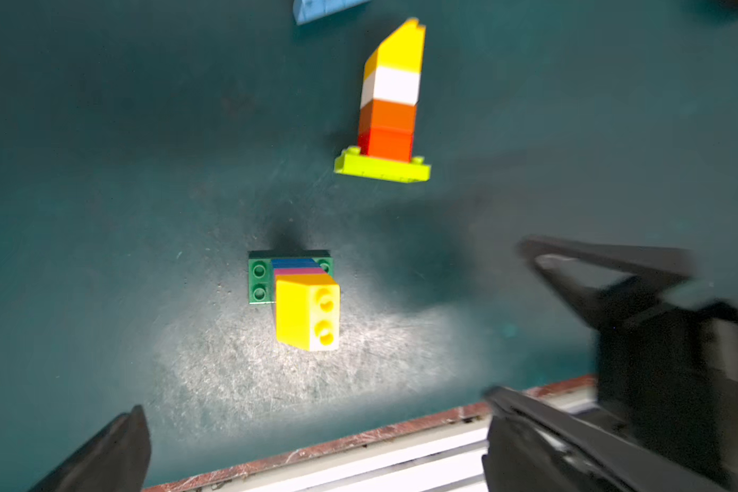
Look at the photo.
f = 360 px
TCP lateral offset to the yellow brick at <307, 295> ... Left by 6 mm
